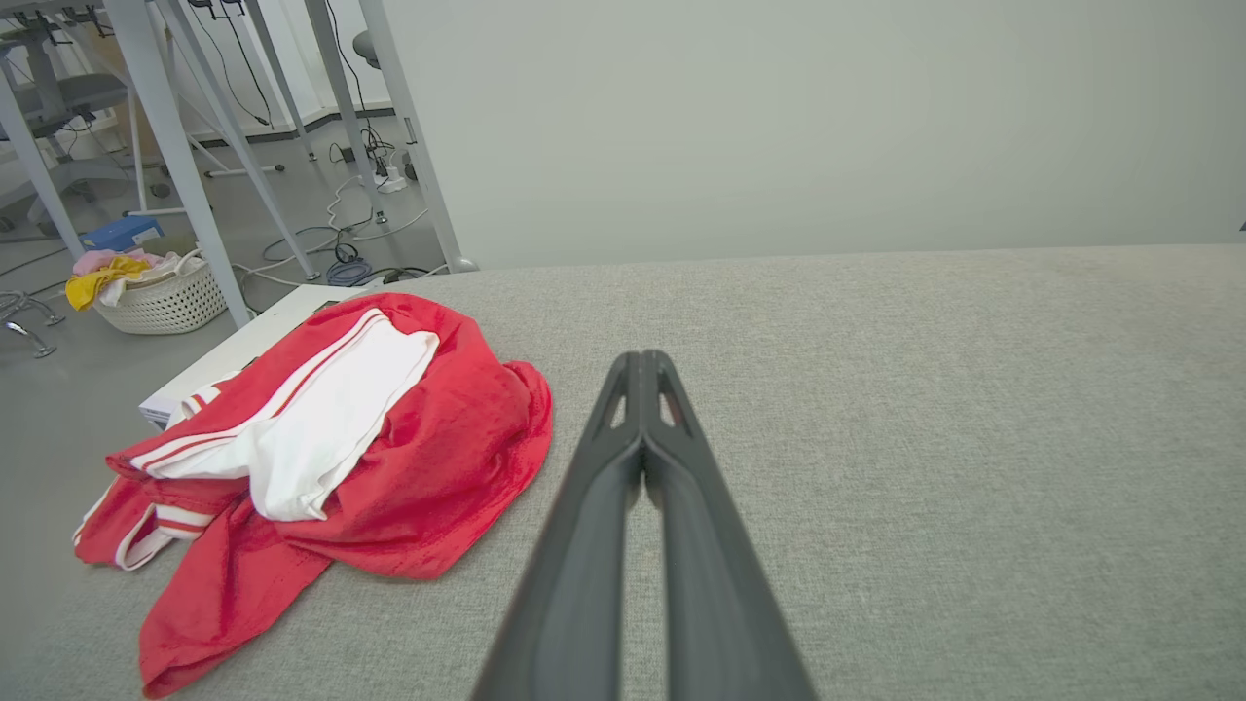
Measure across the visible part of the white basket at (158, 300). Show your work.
Physical size ≈ 13.0 cm
Edge pixels: (148, 282), (176, 333)
Size in the image = √((176 - 148)² + (333 - 282)²) = 58 px
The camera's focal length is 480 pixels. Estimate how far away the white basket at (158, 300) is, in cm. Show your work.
Depth = focal length × physical size / size in the image = 480 × 13.0 / 58 = 107.6 cm
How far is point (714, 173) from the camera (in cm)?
62.6
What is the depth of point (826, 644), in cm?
19.1
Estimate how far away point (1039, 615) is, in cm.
18.9
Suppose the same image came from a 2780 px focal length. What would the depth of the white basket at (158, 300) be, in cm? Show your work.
Depth = focal length × physical size / size in the image = 2780 × 13.0 / 58 = 623.1 cm
